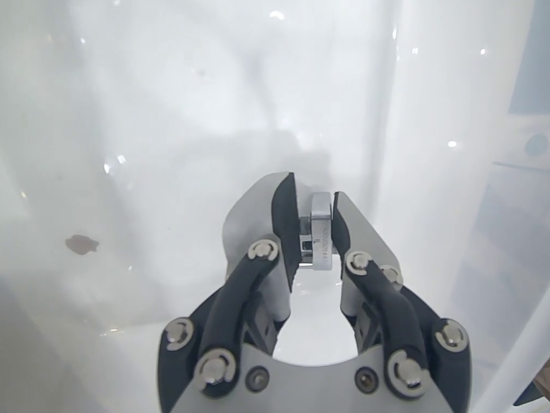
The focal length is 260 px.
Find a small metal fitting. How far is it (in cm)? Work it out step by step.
Position in the image: (322, 241)
Edges: (315, 192), (315, 270)
Size in pixels = 270 - 192 = 78 px
True size ~ 3.9 cm
Distance from the camera = focal length * true size / size in pixels = 260 * 3.9 / 78 = 13.0 cm
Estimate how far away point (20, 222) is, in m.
0.11
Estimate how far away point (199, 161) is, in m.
0.12
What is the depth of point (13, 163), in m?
0.10
